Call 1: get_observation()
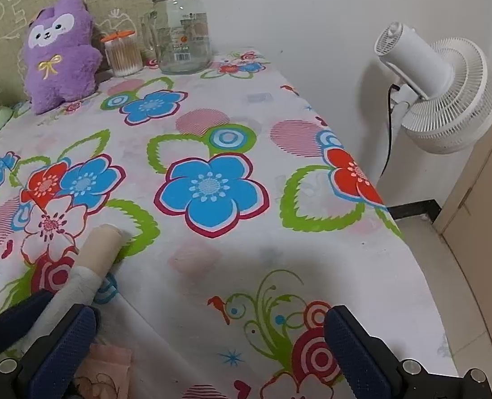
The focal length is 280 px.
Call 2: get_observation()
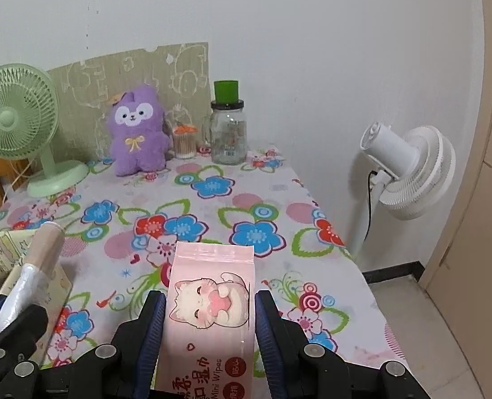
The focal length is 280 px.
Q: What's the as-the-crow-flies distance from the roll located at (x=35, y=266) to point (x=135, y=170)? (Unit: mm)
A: 500
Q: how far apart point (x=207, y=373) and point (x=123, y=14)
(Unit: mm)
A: 732
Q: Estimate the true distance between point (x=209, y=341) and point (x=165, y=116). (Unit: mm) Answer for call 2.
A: 669
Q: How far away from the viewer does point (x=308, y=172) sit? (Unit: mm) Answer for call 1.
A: 211
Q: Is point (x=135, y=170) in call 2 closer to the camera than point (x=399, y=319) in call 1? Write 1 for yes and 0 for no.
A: 0
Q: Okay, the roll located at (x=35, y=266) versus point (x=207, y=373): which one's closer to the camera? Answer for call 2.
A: point (x=207, y=373)
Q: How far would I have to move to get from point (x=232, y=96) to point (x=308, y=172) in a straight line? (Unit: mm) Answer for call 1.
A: 156
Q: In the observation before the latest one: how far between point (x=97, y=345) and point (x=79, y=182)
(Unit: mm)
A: 152
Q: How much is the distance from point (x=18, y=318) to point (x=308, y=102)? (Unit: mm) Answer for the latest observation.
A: 775
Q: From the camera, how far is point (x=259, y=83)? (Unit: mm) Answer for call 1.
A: 340
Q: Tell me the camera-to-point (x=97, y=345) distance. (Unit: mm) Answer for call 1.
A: 113
